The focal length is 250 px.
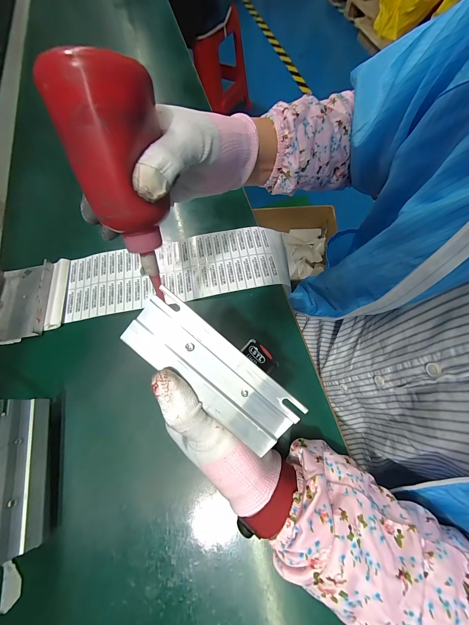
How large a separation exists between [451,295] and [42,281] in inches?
18.27

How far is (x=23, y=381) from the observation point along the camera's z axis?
1.006 feet

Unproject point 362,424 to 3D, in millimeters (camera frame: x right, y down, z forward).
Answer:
(177, 156, 342)

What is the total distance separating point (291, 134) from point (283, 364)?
0.238 meters

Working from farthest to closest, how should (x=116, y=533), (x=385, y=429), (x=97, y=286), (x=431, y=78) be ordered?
(x=97, y=286) → (x=385, y=429) → (x=116, y=533) → (x=431, y=78)

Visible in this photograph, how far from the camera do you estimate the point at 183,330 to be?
17.0cm

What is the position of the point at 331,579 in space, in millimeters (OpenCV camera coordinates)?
(67, 184, 170)

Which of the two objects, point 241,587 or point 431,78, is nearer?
point 431,78

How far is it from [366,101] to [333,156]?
0.053 meters

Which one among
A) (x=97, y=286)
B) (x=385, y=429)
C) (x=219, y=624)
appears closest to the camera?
(x=219, y=624)

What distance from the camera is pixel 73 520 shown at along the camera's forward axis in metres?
0.250

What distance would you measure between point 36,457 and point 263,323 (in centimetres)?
28.2

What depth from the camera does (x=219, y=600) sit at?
0.726 feet

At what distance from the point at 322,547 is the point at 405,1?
2575 mm

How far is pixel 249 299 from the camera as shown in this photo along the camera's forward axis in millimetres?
330

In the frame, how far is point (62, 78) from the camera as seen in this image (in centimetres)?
12.9

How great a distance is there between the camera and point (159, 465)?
267 mm

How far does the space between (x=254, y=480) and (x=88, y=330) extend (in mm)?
272

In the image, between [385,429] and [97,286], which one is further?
[97,286]

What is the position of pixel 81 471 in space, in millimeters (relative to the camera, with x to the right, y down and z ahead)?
(-164, 171, 265)

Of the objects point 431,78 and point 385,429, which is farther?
point 385,429

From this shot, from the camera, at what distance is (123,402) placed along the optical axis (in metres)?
0.296

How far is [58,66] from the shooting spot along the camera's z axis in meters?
0.128
